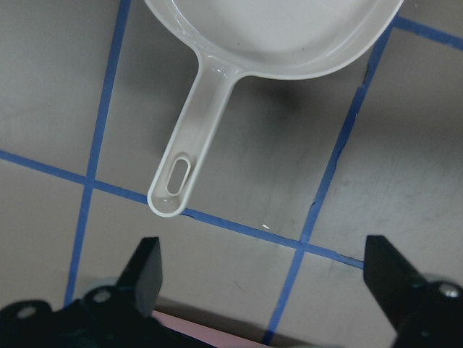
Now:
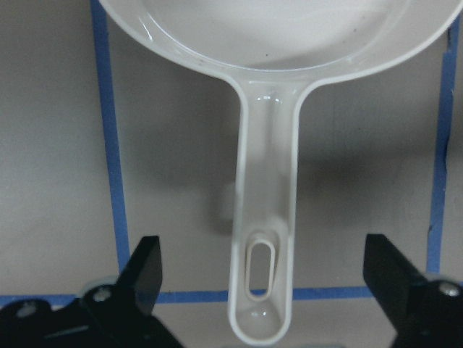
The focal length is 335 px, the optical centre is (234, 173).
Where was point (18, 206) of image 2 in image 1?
[30, 89]
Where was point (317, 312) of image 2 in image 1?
[216, 235]
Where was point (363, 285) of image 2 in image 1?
[257, 227]
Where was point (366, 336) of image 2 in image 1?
[244, 262]
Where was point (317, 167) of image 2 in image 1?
[249, 135]
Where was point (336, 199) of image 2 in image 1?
[255, 162]
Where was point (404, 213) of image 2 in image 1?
[297, 187]
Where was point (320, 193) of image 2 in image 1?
[246, 154]
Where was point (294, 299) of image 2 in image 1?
[204, 220]
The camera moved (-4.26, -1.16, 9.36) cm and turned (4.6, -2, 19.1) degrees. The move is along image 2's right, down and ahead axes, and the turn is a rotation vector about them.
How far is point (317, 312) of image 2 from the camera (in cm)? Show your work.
Same point in image 1: (216, 235)
Lens distortion: small
With the camera's turn undone = (216, 235) rotated by (-4.6, 2, -19.1) degrees = (253, 263)
Shift in x = 253 - 317 = -64 px
Pixels from centre = 253 - 234 = 19 px
Depth = (focal length · move right - pixels from centre · move ahead) / shift = (335 · (-4.26) - 19 · 9.36) / (-64) = (-1427.1 - 177.84) / (-64) = -1604.94 / (-64) = 25.1 cm
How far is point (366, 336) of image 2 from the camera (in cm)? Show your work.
Same point in image 1: (244, 262)
Lens distortion: small
With the camera's turn undone = (244, 262) rotated by (-4.6, 2, -19.1) degrees = (290, 281)
Shift in x = 290 - 366 = -76 px
Pixels from centre = 290 - 234 = 56 px
Depth = (focal length · move right - pixels from centre · move ahead) / shift = (335 · (-4.26) - 56 · 9.36) / (-76) = (-1427.1 - 524.16) / (-76) = -1951.26 / (-76) = 25.7 cm
